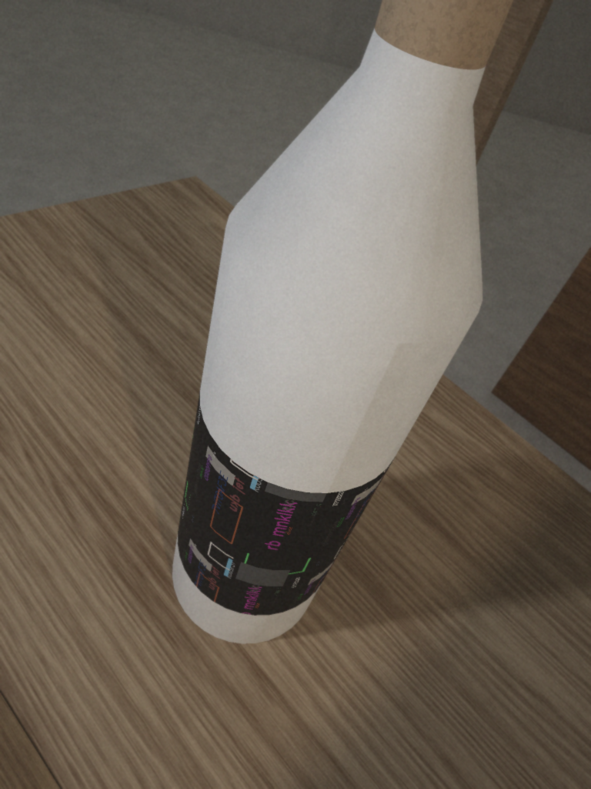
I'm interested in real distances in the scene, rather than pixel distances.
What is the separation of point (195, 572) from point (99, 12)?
3.21 m

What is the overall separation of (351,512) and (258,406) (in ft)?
0.25

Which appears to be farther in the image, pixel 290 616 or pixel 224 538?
pixel 290 616

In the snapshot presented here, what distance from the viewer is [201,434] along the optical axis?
0.23 m

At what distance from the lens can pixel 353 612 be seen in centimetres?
35.5

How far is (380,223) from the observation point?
15.2cm

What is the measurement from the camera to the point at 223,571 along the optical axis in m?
0.27

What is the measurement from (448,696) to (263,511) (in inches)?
7.57

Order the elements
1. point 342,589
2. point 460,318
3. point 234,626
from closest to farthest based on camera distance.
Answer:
point 460,318, point 234,626, point 342,589

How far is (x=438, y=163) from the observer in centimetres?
15.0

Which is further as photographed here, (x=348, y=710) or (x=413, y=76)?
(x=348, y=710)

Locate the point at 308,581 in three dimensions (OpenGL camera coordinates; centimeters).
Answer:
(0.7, -9.2, -28.4)

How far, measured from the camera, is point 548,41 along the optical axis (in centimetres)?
287.3

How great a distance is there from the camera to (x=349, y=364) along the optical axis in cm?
17.0

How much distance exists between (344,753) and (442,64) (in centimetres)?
31.1

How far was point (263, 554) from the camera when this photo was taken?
25.2 centimetres

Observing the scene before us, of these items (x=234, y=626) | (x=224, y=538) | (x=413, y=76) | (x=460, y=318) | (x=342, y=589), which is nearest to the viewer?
(x=413, y=76)

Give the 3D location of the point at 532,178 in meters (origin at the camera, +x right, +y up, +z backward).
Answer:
(1.042, 0.951, -2.547)

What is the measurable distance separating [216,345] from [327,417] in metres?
0.05

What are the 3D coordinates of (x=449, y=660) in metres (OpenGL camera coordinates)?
(0.092, -0.160, -0.347)

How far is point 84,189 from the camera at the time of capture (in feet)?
5.54

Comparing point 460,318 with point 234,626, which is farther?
point 234,626

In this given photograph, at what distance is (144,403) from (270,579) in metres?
0.20
